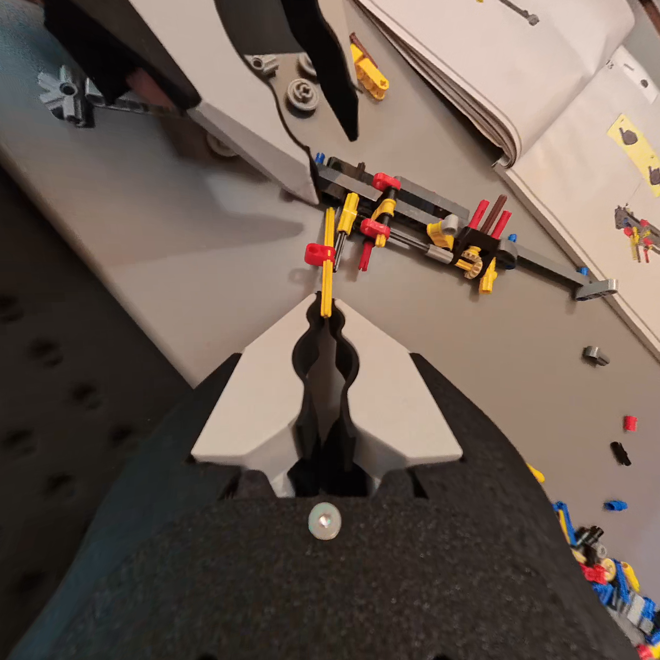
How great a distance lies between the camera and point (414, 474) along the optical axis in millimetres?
61

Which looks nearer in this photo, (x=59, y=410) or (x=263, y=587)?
(x=263, y=587)

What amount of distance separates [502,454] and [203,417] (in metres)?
0.074

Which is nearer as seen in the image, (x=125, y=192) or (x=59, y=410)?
(x=59, y=410)

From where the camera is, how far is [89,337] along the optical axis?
0.359ft

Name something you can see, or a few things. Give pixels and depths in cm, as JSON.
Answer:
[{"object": "red connector", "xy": [318, 253], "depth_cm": 13.5}]

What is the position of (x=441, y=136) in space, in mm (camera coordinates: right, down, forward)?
(75, -129, 185)

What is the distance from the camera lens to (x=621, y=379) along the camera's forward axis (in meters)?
0.202

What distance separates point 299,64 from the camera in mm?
160

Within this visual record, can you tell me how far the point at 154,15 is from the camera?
0.236 ft

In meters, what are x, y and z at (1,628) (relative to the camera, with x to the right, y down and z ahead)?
(-0.109, 0.100, 0.092)

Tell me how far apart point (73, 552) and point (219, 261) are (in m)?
0.127

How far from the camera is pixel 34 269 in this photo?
10.7cm

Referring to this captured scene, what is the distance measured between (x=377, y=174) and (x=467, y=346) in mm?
114

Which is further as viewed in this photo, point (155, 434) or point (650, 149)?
point (650, 149)

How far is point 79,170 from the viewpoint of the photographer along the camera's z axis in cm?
13.0

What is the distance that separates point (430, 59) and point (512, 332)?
7.10 inches

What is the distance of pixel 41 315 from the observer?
0.105 meters
